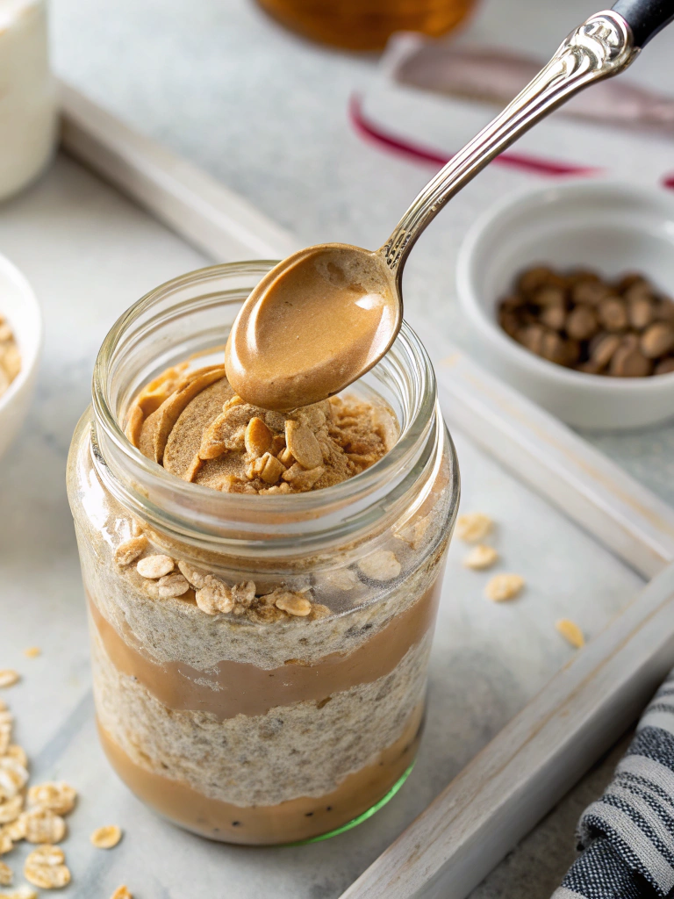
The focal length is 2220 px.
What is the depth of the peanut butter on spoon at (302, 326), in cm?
52.1
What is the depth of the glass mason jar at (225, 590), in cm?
52.7
